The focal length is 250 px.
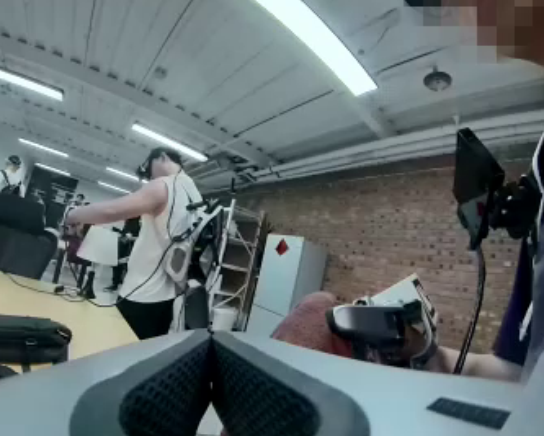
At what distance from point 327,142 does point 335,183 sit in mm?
592

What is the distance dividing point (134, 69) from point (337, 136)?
8.814 feet

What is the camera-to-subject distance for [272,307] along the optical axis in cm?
273.8

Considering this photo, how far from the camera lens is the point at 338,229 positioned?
126.38 inches

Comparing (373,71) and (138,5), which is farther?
(373,71)

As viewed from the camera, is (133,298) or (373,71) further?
(373,71)

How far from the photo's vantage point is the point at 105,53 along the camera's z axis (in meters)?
1.99

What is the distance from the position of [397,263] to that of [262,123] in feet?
7.75

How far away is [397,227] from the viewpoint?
8.951ft

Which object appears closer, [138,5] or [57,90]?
[138,5]

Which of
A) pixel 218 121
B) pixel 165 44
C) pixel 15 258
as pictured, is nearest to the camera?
pixel 15 258

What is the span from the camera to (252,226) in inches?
160.00

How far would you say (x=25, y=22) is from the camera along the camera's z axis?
130.6cm

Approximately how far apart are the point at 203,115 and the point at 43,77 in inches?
89.80

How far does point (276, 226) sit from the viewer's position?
12.875ft

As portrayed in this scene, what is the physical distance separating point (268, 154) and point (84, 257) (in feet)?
11.60

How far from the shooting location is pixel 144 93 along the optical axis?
2.72 metres

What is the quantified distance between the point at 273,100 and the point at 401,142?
1.47 meters

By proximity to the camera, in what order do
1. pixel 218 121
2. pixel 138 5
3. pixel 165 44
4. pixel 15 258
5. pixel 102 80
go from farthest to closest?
pixel 218 121 → pixel 102 80 → pixel 165 44 → pixel 138 5 → pixel 15 258

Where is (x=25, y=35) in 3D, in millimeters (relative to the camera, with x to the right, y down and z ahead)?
(-2610, -2138, 1467)

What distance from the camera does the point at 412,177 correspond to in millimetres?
2772

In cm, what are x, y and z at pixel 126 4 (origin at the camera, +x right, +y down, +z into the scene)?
(-111.0, -185.1, 143.3)

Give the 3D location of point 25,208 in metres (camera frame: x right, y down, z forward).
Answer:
(-1.296, -0.049, 0.899)
